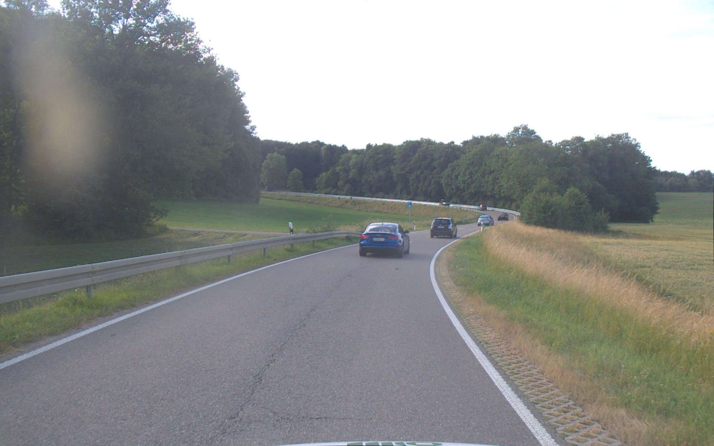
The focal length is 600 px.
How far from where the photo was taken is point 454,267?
21126 mm

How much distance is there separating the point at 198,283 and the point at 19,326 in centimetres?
568

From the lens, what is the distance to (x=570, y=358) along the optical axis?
6762 mm

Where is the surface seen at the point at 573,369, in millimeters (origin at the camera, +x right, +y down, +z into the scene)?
(2208, 1501, 6296)

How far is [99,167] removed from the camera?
141 ft

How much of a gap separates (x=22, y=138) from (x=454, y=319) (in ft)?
133

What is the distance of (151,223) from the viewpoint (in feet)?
146

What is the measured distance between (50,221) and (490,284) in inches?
1433

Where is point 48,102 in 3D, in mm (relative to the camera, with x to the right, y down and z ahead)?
(-24039, -8507, 45919)

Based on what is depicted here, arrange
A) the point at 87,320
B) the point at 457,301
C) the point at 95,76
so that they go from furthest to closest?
the point at 95,76 > the point at 457,301 > the point at 87,320

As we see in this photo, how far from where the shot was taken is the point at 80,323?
26.6ft

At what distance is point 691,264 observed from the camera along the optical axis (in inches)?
1555

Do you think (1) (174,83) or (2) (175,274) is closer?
(2) (175,274)

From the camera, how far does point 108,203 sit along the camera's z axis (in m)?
45.7

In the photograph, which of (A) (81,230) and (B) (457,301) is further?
(A) (81,230)

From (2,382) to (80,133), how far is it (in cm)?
4037

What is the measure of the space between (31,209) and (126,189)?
636 cm

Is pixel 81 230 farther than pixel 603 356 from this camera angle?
Yes

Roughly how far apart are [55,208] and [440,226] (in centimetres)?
2834

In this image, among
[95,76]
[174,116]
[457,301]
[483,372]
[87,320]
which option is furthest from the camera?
[174,116]

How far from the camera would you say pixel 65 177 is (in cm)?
3962

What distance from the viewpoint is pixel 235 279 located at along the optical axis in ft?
46.8

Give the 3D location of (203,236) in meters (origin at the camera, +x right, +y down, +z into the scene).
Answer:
(-13.20, 1.39, 49.89)
